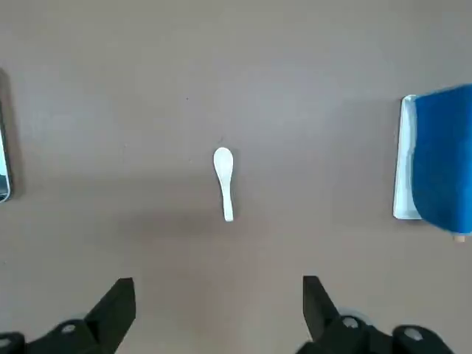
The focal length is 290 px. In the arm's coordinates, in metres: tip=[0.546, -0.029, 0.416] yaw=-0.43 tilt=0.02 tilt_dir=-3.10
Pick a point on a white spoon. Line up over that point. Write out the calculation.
White spoon: at (223, 156)
Where the gripper would land: (236, 180)
Error right in the image ≈ -0.024 m
Error up in the image ≈ 0.047 m
Image right, in the arm's axes = (cos(yaw), sin(yaw)) = (cos(-0.43), sin(-0.43)) = (0.909, -0.417)
Image up, in the arm's axes = (-sin(yaw), cos(yaw)) = (0.417, 0.909)
Move = error right × image right + error up × image up = -0.024 × (0.909, -0.417) + 0.047 × (0.417, 0.909) = (-0.002, 0.053) m
New position = tip + move = (0.546, -0.029) + (-0.002, 0.053) = (0.544, 0.024) m
Length of the move = √((-0.002)² + 0.053²) = 0.053 m
Lined up before the move (within 0.02 m)? 0.053 ≥ 0.02, so no
